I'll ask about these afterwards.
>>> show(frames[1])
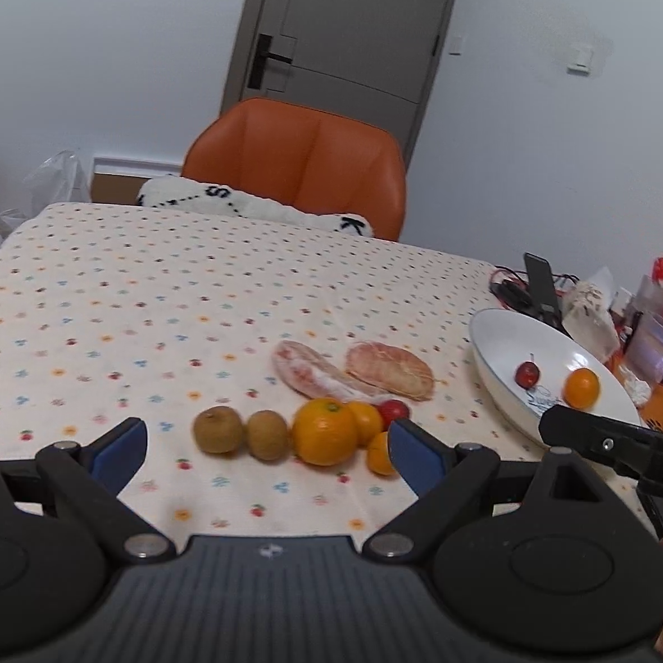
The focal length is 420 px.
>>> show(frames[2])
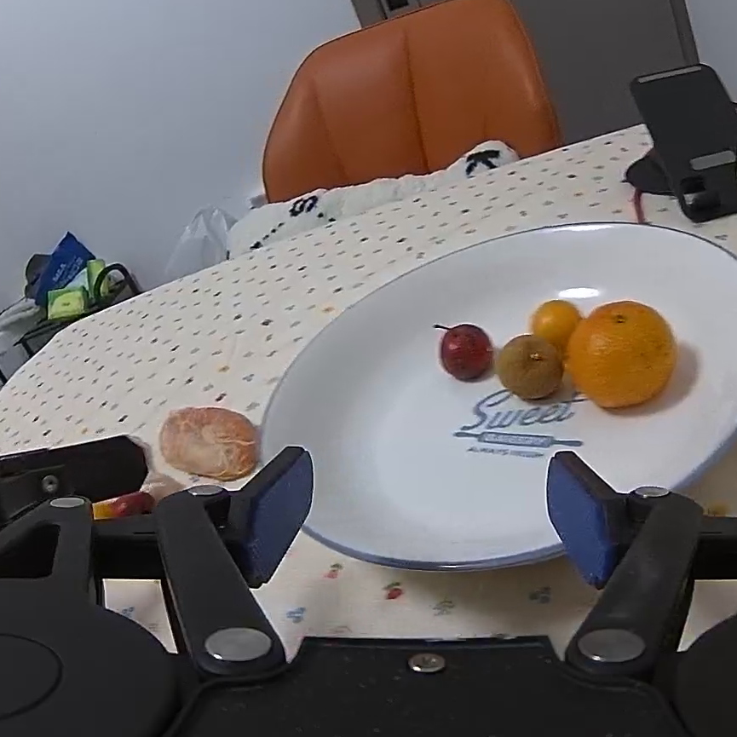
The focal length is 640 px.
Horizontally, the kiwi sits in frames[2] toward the right.
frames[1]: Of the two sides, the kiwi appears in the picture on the left.
